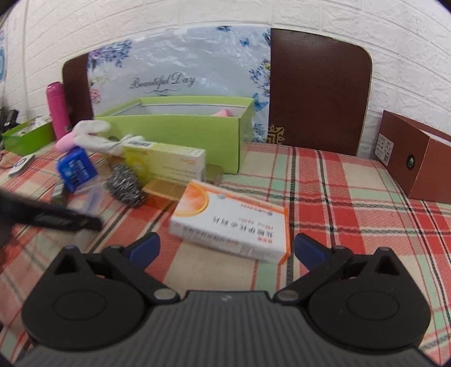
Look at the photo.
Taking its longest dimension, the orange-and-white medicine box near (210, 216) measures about 11.2 cm.
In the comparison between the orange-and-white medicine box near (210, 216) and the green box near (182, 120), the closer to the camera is the orange-and-white medicine box.
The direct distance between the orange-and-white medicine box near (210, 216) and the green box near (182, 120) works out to 15.5 cm.
